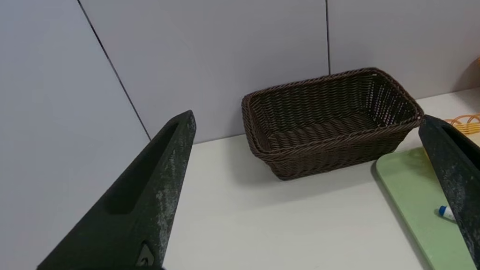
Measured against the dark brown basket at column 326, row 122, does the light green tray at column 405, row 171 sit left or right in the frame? Right.
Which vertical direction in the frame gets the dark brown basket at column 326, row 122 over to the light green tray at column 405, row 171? Down.
